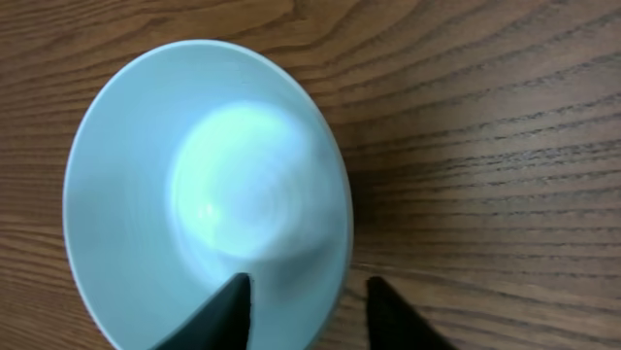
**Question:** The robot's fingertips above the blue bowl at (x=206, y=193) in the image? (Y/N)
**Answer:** N

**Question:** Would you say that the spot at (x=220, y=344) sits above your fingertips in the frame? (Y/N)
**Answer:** N

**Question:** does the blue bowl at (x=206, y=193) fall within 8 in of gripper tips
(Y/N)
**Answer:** Y

